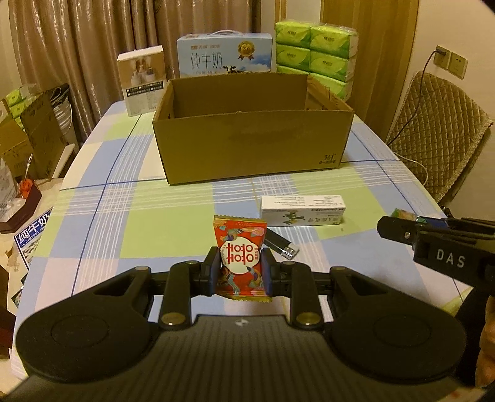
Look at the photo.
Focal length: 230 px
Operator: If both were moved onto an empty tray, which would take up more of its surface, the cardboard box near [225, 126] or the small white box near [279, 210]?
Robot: the cardboard box
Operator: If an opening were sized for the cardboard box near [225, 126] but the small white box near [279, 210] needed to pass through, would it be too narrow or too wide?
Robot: too wide
